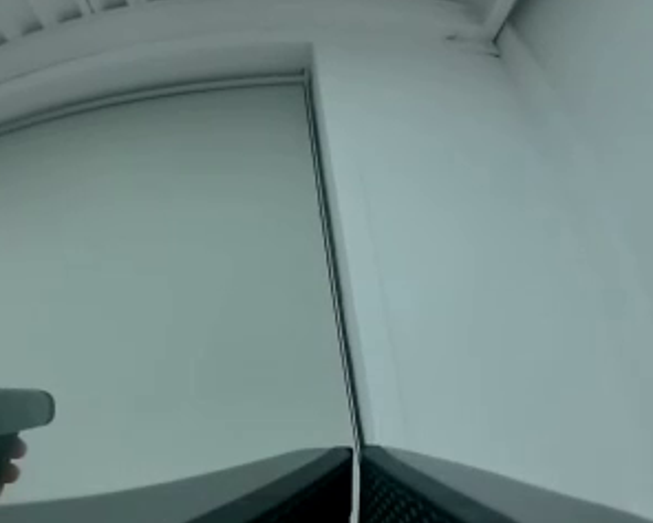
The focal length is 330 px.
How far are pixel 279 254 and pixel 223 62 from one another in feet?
2.943

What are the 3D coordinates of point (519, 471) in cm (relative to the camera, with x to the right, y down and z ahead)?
(56.9, 62.2, 78.9)

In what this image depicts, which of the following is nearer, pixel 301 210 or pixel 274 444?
pixel 274 444

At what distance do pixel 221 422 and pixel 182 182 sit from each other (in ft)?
2.924

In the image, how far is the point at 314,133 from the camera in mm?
1351

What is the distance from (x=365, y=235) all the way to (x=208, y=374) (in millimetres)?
673

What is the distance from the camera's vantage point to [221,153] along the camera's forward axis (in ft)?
4.265

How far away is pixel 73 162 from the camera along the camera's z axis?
4.122 feet

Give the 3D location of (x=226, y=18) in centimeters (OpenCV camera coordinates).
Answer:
(-43.4, -102.4, 123.1)

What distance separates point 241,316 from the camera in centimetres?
109.6

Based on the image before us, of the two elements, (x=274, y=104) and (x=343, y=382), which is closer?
(x=343, y=382)

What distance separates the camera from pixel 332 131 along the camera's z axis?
113.6 centimetres

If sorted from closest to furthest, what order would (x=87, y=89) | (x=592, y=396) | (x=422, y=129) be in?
(x=592, y=396) < (x=422, y=129) < (x=87, y=89)

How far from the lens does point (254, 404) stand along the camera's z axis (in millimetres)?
1006

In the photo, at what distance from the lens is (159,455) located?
92.9cm

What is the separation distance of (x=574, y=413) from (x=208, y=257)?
1346mm

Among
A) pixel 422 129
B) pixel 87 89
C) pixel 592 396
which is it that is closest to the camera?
pixel 592 396

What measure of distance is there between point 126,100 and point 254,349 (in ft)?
4.172

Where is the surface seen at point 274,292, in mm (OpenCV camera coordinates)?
(-177, 104, 1130)

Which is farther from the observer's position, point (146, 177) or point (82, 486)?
point (146, 177)

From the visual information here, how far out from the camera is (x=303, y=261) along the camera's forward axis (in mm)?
1173

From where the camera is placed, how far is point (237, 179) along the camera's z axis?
1264 mm

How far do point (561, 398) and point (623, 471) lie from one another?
404mm
